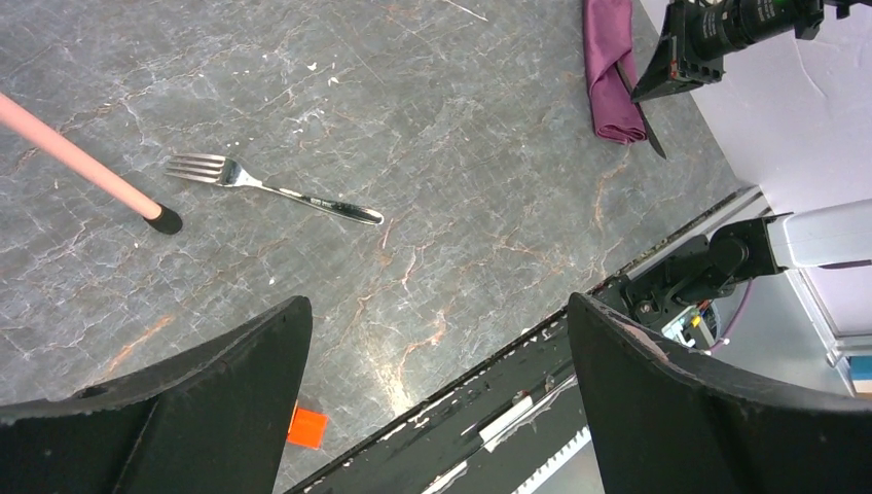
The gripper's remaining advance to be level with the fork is 22 centimetres.
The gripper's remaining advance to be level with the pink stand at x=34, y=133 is 13 centimetres.
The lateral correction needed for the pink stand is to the left.
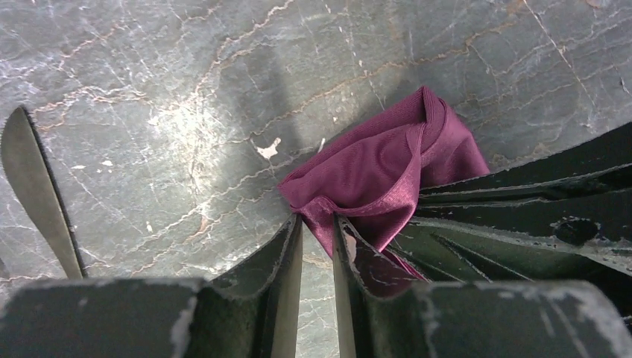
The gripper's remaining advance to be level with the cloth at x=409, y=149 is 1 centimetre.
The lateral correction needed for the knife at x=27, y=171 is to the left.
